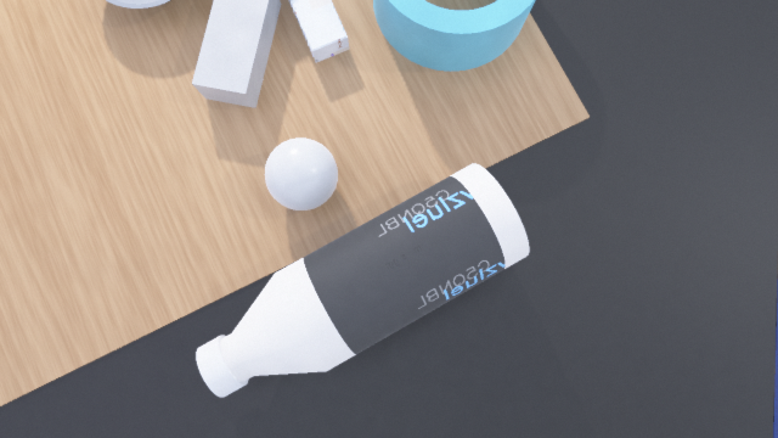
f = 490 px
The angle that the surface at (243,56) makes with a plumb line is 90°.
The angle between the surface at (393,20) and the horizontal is 90°.
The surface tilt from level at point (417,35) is 90°.
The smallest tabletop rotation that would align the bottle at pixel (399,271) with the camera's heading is 61°.
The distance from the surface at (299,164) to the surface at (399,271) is 8.2 cm.
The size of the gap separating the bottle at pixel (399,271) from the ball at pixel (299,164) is 2.4 cm.
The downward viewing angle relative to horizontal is 82°.
